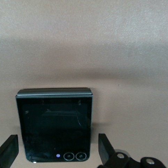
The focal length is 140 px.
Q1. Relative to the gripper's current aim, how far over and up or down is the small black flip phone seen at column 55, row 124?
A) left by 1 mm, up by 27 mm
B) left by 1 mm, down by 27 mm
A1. A) left by 1 mm, up by 27 mm

